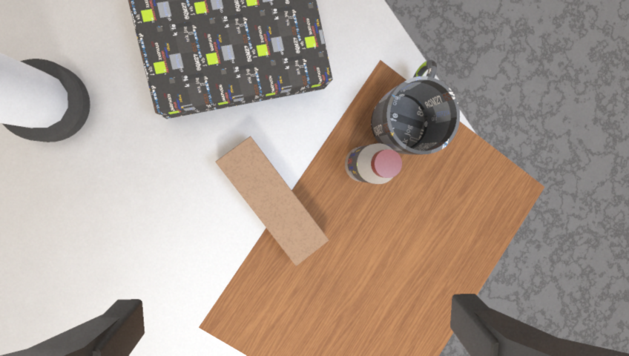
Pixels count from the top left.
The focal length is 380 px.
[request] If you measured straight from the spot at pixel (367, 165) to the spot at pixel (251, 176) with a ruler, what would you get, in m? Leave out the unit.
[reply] 0.13
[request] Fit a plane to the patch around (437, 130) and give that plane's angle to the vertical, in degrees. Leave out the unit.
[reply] 4
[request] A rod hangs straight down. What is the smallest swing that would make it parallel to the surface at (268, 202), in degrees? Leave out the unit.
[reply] 90
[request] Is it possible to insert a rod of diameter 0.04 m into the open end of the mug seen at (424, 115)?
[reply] Yes
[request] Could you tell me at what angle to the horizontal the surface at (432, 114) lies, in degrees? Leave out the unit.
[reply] 83
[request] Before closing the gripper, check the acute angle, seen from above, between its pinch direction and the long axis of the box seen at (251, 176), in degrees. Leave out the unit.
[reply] 53
